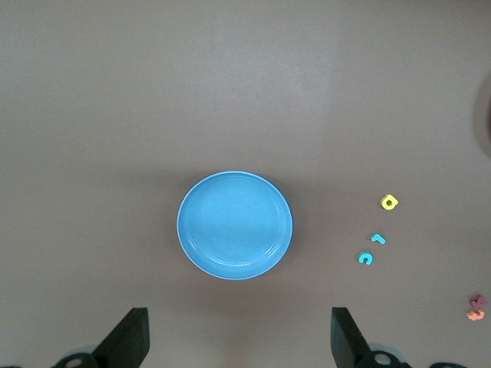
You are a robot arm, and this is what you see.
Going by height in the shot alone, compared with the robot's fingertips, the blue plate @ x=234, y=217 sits higher.
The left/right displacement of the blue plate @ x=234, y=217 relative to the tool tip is 0.037 metres to the left.
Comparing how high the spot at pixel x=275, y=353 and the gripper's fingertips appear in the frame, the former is lower.
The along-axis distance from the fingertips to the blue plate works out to 0.392 metres.
